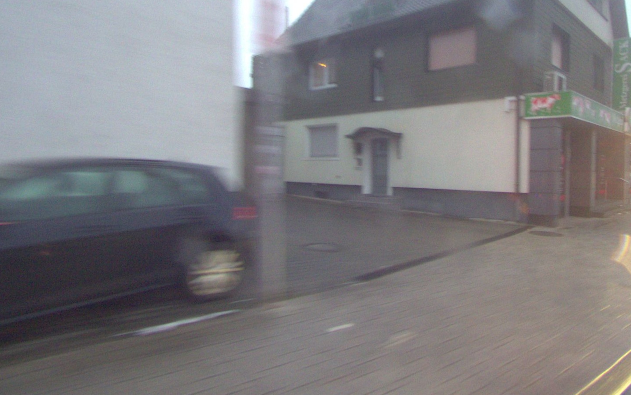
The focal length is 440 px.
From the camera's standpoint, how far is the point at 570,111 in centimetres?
1084

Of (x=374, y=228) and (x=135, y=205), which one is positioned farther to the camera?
(x=374, y=228)

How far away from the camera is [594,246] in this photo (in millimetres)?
8487

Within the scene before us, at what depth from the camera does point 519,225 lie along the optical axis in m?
11.3

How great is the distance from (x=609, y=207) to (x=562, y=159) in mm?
5147

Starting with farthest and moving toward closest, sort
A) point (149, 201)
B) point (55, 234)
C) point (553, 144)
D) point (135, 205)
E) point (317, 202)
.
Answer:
point (317, 202) → point (553, 144) → point (149, 201) → point (135, 205) → point (55, 234)

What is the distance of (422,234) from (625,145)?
43.7ft

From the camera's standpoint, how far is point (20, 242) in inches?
130

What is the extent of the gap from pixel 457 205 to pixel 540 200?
2.50m

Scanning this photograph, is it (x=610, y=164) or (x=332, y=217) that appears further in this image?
(x=610, y=164)

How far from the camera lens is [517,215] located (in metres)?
12.1

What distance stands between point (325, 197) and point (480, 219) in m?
6.93

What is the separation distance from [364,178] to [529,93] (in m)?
6.41

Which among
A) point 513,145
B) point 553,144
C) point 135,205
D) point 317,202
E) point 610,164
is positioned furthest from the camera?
point 610,164

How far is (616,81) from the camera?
16.8 metres

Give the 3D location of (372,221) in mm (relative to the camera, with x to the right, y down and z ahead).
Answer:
(1516, 603, 11540)

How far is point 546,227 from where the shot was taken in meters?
11.1

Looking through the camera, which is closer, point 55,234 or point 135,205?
point 55,234

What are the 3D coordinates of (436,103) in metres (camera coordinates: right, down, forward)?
(3.87, -2.88, 13.74)

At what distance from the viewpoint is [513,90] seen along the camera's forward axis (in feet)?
38.9

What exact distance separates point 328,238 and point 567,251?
444cm

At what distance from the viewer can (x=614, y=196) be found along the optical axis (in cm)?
1766

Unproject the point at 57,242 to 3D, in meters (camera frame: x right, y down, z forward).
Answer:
(-1.98, 0.33, 3.52)
